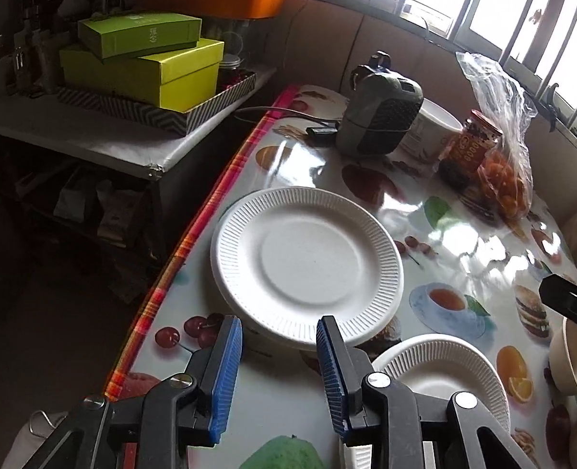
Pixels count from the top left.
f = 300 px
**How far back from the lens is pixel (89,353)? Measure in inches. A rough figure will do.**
26

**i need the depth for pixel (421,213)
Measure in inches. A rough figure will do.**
14

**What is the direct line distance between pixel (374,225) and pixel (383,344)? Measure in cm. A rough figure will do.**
12

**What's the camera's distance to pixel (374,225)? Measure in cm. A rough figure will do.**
29

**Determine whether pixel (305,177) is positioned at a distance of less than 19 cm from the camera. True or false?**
false

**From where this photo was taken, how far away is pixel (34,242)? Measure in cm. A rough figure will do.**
69

